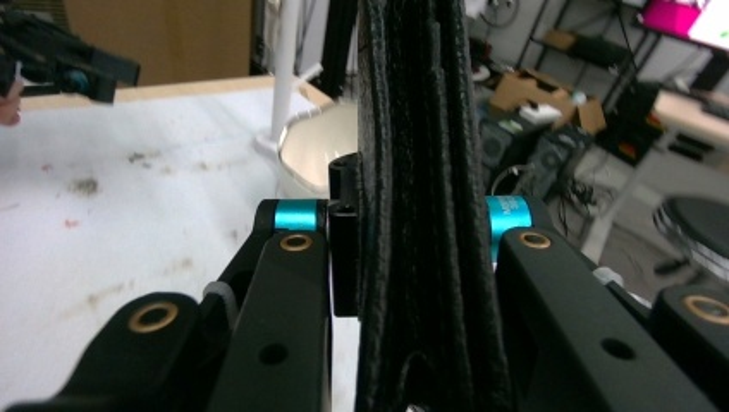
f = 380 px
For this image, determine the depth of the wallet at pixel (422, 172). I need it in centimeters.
The wallet at pixel (422, 172) sits about 7 centimeters away.
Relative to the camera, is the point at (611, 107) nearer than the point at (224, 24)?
No
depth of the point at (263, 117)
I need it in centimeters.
The point at (263, 117) sits about 55 centimeters away.
